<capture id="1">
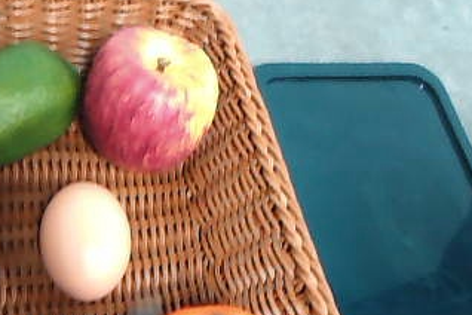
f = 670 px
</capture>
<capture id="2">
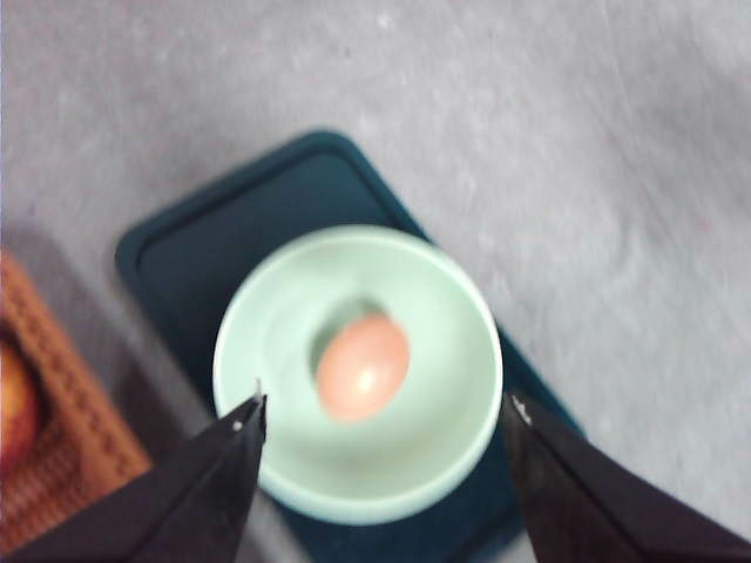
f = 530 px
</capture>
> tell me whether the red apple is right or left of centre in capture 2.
Left
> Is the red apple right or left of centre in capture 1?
Left
